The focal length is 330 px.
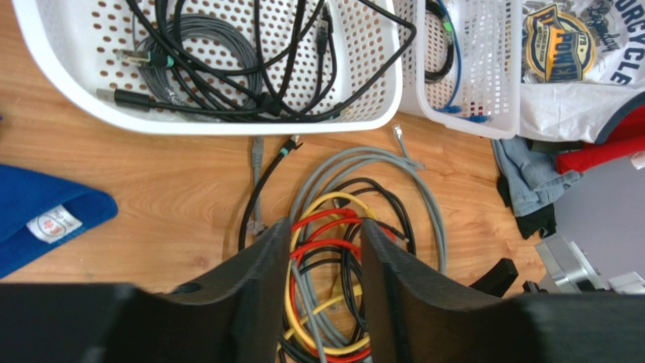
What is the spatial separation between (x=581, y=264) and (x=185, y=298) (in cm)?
29.2

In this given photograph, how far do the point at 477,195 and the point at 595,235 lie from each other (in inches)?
12.97

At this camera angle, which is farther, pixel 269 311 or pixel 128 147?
pixel 128 147

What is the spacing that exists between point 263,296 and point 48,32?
0.244 meters

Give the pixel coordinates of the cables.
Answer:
[338,198]

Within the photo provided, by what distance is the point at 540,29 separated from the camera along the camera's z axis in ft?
1.910

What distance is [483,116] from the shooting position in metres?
0.566

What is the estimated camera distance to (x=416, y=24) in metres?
0.411

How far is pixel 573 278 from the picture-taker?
0.808ft

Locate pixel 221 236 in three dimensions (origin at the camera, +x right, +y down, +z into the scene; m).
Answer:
(-0.108, 0.053, 0.333)

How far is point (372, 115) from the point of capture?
15.68 inches

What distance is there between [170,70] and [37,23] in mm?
111

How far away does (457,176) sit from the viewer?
60.0cm

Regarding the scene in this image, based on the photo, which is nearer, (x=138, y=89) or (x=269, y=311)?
(x=269, y=311)

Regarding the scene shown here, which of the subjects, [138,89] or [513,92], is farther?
[513,92]

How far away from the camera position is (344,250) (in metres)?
0.384

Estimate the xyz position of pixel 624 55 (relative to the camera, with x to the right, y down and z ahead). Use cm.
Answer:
(50.8, -22.1, 55.4)

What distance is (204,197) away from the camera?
0.330 m
